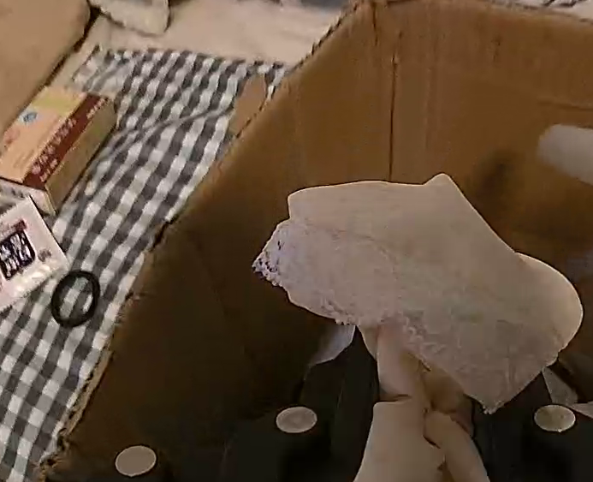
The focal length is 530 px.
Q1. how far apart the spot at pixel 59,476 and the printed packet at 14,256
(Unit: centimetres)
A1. Approximately 26cm

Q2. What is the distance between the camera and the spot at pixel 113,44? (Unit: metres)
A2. Approximately 0.50m

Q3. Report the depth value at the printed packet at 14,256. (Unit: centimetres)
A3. Approximately 33cm

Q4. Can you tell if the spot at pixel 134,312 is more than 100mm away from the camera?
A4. Yes

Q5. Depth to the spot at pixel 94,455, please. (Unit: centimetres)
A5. Approximately 12cm

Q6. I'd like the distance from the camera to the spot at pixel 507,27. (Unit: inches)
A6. Approximately 8in

